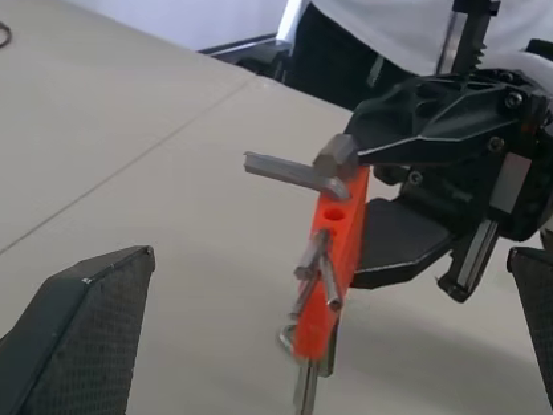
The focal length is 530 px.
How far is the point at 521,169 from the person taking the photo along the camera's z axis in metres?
0.17

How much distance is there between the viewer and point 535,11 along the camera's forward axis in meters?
0.81

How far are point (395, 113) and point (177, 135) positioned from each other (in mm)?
398

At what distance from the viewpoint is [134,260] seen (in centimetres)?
9.4

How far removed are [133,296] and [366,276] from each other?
7.9cm

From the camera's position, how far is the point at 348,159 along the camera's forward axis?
115mm

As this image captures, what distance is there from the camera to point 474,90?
15.7cm

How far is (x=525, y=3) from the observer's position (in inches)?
31.65

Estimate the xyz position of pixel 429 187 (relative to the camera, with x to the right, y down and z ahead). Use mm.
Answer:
(54, -7, 184)

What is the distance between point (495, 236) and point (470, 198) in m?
0.02

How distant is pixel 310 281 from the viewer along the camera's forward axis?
0.11m

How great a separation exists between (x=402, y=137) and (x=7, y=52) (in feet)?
1.93

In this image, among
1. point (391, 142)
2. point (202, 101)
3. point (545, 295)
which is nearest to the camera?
point (545, 295)

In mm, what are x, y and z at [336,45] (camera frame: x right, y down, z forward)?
(100, -267, 869)

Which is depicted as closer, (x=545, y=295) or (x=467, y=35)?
(x=545, y=295)

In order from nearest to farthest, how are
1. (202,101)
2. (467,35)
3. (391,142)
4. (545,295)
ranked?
(545,295) < (391,142) < (467,35) < (202,101)

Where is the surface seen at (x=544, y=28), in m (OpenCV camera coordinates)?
(0.424, -0.283, 0.819)

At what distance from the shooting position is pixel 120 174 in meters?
0.44

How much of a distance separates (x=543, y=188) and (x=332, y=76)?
743 mm

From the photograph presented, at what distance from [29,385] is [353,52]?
863 millimetres

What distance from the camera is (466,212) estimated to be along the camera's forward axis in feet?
0.58
